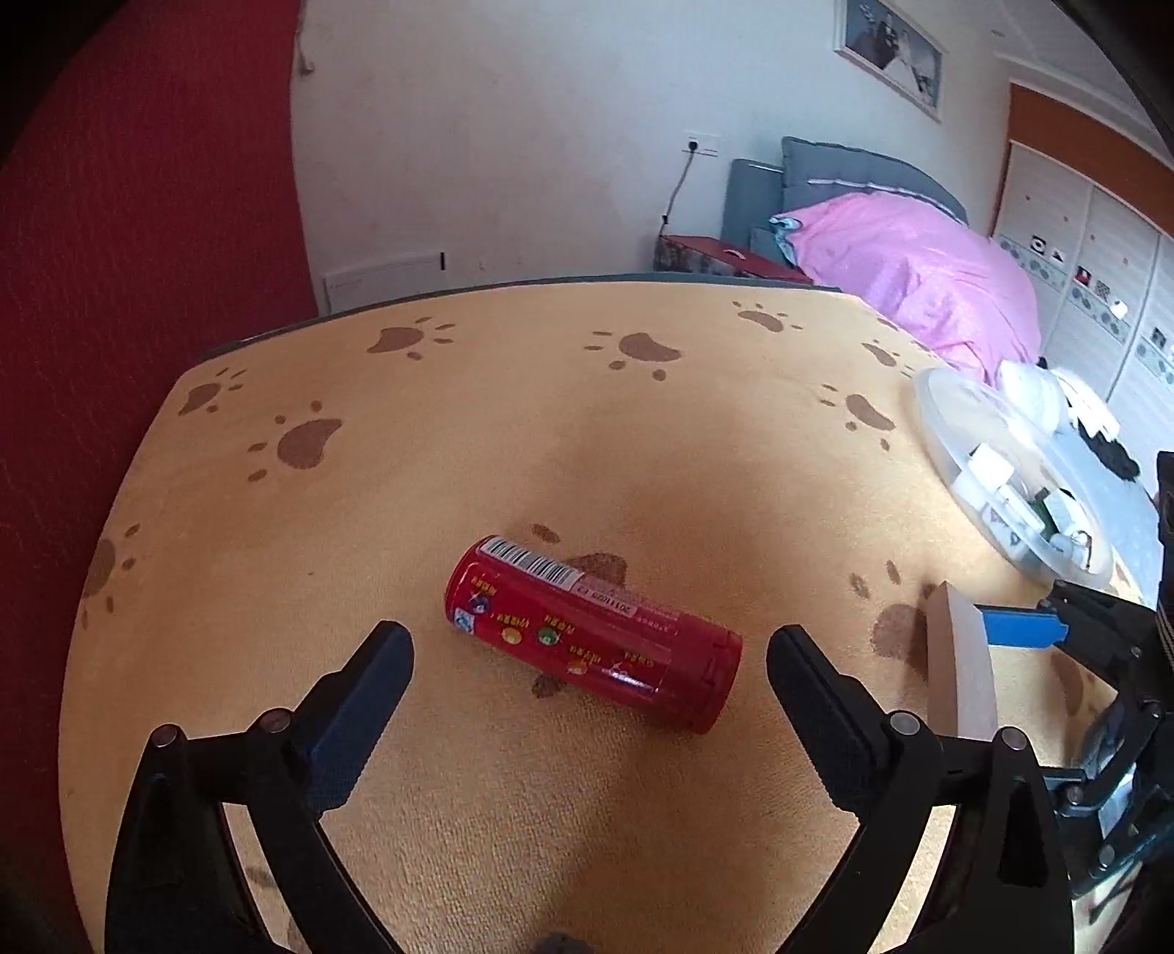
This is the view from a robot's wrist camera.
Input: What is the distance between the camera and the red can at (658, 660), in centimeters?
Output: 11.8 cm.
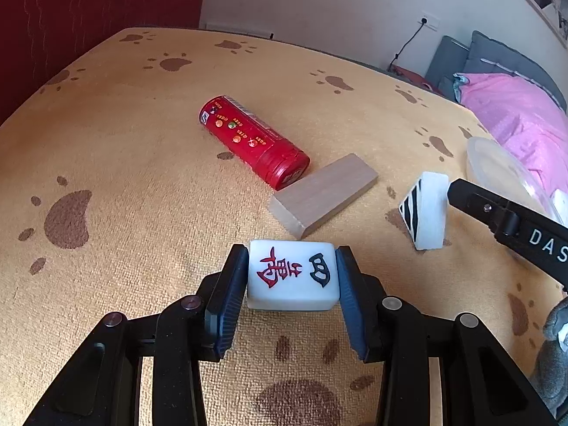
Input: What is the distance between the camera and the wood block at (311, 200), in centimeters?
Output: 16.6 cm.
